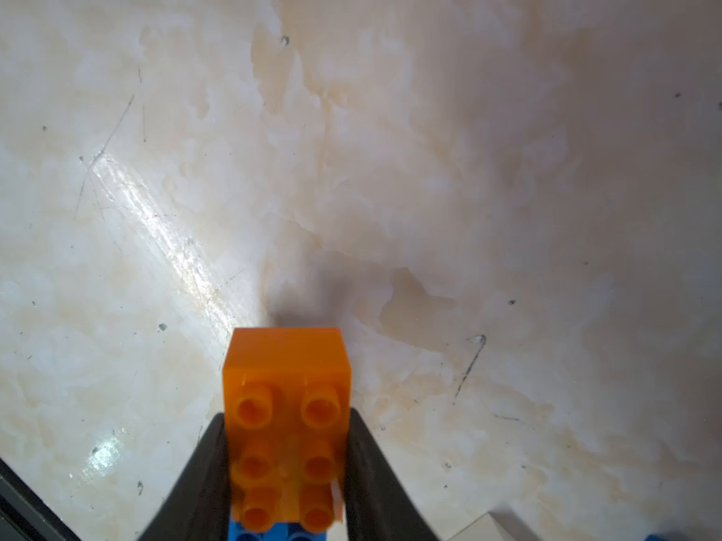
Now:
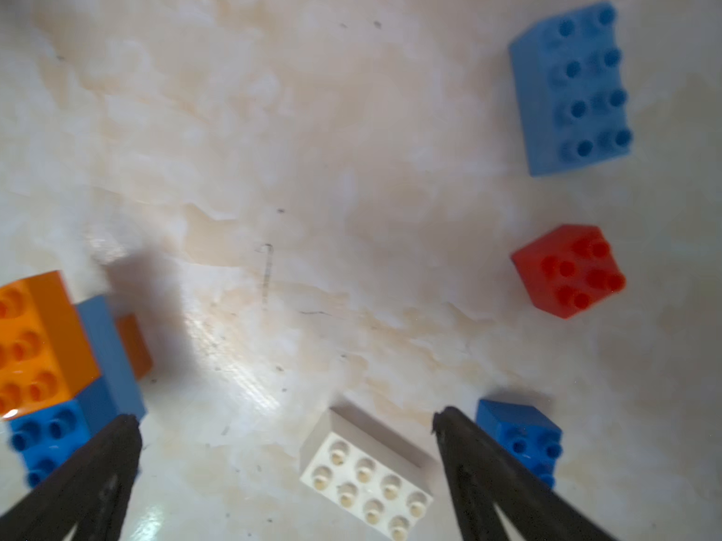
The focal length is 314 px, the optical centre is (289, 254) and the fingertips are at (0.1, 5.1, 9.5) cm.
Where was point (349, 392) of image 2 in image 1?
[515, 502]
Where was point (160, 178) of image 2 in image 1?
[377, 230]
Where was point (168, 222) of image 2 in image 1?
[370, 283]
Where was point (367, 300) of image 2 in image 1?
[573, 418]
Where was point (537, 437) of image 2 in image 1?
out of view
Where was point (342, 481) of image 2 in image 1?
out of view
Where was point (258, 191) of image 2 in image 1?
[492, 274]
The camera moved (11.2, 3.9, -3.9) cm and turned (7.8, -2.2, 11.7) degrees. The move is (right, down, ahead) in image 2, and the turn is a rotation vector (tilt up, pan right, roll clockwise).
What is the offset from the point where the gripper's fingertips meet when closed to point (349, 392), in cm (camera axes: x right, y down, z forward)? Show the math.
Same point in image 1: (515, 502)
Lens distortion: small
Corrected for the turn = (515, 502) rotated by (-7.8, 2.2, -11.7) degrees = (621, 527)
Disparity in x = 621 - 349 = 272 px
Pixels from centre = 621 - 289 = 332 px
Depth = (focal length * move right - pixels from centre * move ahead) / disparity = (314 * 11.2 - 332 * (-3.9)) / 272 = (3516.8 - (-1294.8)) / 272 = 4811.6 / 272 = 17.7 cm
Right of the camera: about 3.4 cm
Down from the camera: about 7.3 cm
From the fingertips = (right, down, depth) - fingertips = (3.4, 7.3, 17.7) - (0.1, 5.1, 9.5) = (3.3, 2.2, 8.2) cm
Is that point where the fingertips would close? no
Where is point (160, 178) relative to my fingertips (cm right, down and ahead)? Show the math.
Same point in image 1: (377, 230)
Lens distortion: small
Corrected for the turn = (377, 230) rotated by (-7.8, 2.2, -11.7) degrees = (387, 254)
Disparity in x = 387 - 160 = 227 px
Pixels from centre = 387 - 289 = 98 px
Depth = (focal length * move right - pixels from centre * move ahead) / disparity = (314 * 11.2 - 98 * (-3.9)) / 227 = (3516.8 - (-382.2)) / 227 = 3899 / 227 = 17.2 cm
Right of the camera: about -7.0 cm
Down from the camera: about -3.9 cm
From the fingertips = (right, down, depth) - fingertips = (-7.0, -3.9, 17.2) - (0.1, 5.1, 9.5) = (-7.1, -9.0, 7.7) cm
Is that point where the fingertips would close? no
